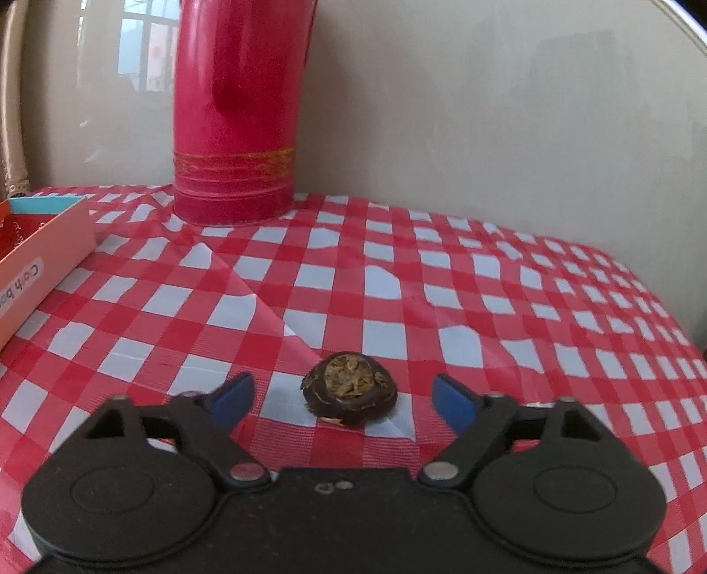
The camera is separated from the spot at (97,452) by 5.0 cm.
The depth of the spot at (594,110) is 32.5 cm.
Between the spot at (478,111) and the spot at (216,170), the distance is 33.8 cm.
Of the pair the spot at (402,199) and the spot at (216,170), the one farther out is the spot at (402,199).
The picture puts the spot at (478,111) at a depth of 36.3 cm.
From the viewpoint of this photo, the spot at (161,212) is 32.8 cm away.
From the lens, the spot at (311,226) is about 33.8 cm away.
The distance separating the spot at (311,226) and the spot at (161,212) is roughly 17.8 cm.
